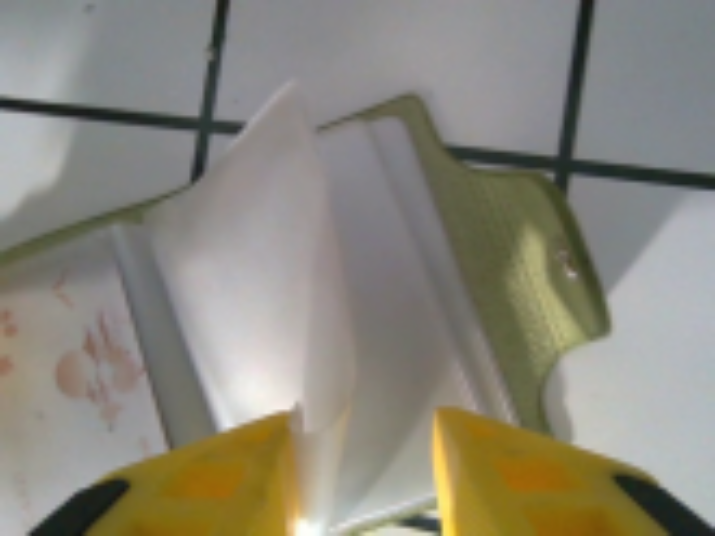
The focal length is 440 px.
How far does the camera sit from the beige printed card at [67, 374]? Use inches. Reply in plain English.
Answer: I'd say 4.8 in.
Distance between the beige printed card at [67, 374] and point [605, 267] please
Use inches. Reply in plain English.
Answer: About 5.8 in, straight-line.
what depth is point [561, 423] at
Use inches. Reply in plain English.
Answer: Somewhere near 4.5 in.
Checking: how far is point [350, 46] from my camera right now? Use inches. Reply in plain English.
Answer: Its depth is about 4.8 in.
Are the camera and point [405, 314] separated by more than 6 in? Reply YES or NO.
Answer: NO.
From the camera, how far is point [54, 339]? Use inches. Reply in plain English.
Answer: About 4.8 in from the camera.
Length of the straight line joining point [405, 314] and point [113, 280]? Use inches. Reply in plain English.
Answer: About 3.1 in.
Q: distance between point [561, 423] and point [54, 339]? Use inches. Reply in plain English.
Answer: About 5.5 in apart.
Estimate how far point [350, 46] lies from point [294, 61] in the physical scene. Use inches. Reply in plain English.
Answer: Straight line: 0.6 in.
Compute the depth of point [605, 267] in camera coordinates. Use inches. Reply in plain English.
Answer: Somewhere near 4.5 in.
